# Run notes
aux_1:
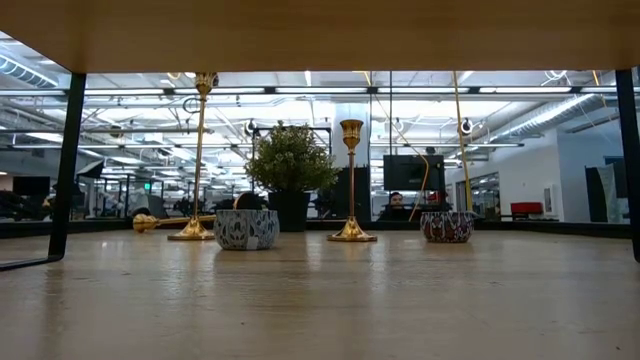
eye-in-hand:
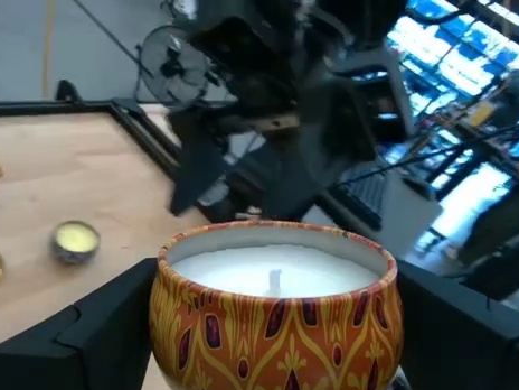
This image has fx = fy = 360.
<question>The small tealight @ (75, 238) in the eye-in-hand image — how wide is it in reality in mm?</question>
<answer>60mm</answer>
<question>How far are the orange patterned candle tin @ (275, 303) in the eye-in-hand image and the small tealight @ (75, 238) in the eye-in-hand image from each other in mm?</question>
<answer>486mm</answer>
